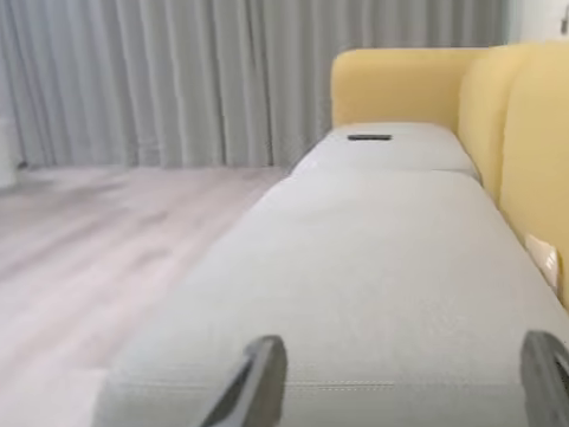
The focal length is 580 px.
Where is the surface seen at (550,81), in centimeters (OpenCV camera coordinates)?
(48.5, -24.7, 104.6)

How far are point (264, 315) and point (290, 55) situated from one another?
3263 millimetres

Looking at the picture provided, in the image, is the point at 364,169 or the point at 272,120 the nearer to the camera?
the point at 364,169

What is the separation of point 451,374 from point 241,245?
488 mm

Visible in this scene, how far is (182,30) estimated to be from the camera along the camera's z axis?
12.626ft

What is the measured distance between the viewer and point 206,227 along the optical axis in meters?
2.505

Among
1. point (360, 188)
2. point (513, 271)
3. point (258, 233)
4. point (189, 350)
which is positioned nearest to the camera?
point (189, 350)

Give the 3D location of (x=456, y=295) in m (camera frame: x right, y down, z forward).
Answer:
(0.215, 0.101, 0.709)

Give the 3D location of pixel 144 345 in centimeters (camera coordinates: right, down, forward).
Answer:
(-15.4, 14.9, 67.1)

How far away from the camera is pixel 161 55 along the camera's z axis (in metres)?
3.912

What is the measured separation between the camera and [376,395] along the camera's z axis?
22.03 inches

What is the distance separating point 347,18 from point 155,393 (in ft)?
11.058

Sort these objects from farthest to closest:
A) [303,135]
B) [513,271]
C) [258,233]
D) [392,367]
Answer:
[303,135] → [258,233] → [513,271] → [392,367]

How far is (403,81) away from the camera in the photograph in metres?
2.798

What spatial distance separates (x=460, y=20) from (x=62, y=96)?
251.5cm

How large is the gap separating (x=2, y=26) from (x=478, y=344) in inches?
162.35

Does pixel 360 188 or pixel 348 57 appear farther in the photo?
pixel 348 57

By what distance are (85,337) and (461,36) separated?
114.04 inches

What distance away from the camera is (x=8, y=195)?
333.4 cm

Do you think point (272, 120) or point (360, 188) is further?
point (272, 120)

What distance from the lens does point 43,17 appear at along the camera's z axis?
399.5cm

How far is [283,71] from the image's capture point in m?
3.805

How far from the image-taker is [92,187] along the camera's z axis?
135.72 inches
